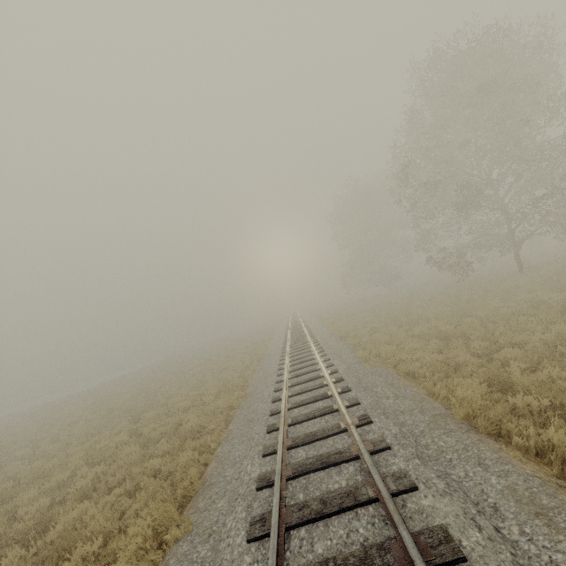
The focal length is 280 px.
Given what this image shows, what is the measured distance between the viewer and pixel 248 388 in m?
13.0

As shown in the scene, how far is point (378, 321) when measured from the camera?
19.8m

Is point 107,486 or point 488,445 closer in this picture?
point 488,445

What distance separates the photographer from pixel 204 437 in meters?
9.02

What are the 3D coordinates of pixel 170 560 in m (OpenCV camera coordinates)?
(-1.74, 4.27, 4.36)

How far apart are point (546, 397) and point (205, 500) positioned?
692 centimetres

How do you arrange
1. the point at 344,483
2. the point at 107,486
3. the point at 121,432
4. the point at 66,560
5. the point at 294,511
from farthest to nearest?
the point at 121,432, the point at 107,486, the point at 66,560, the point at 344,483, the point at 294,511

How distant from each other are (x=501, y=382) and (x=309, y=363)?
751cm

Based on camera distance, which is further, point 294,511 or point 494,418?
point 494,418

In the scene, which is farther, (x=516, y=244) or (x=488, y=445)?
(x=516, y=244)

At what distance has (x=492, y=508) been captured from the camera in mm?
3480

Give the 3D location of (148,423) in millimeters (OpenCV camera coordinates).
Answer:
(-5994, 6230, 12578)

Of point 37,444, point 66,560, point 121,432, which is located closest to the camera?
point 66,560

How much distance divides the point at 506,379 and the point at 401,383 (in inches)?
91.8

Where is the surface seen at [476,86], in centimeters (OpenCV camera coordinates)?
(1346, -1371, 1972)

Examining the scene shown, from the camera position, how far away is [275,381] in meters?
11.9

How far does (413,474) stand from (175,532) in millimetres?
4024

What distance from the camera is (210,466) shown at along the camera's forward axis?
698cm

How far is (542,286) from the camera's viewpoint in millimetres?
14984
